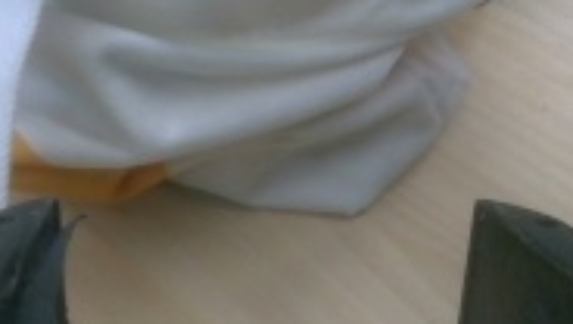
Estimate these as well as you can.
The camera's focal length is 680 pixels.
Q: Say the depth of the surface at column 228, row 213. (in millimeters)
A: 221 millimeters
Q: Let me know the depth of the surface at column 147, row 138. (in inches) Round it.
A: 6 inches
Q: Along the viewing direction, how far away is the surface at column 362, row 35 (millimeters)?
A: 178 millimeters
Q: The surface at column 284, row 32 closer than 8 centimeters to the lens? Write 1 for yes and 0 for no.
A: 0
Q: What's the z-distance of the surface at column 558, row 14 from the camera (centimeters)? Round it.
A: 29 centimeters
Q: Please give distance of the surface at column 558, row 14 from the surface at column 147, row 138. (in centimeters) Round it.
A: 20 centimeters
